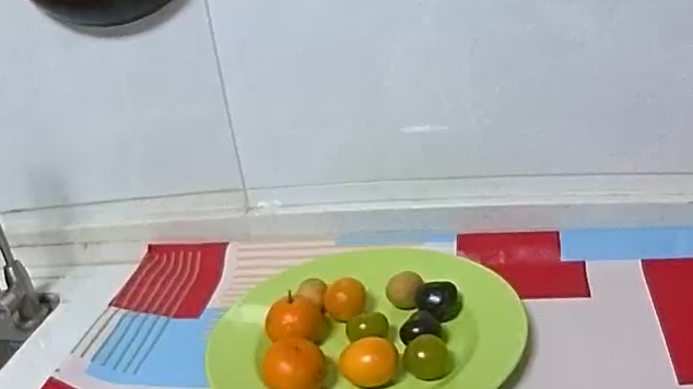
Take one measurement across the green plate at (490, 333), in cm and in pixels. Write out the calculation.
Physical span: about 21.6 cm
Opposite edges: (206, 372), (527, 322)
Span in pixels = sqrt((527 - 206)^2 + (372 - 322)^2) = 325 px
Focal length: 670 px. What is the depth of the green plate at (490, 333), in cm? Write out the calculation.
Depth = focal length * physical span / span in pixels = 670 * 21.6 / 325 = 44.5 cm
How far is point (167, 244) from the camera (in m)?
0.617
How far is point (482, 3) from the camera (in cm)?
47.4
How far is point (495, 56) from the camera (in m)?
0.495
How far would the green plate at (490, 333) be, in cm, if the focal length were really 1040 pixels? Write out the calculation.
Depth = focal length * physical span / span in pixels = 1040 * 21.6 / 325 = 69.1 cm
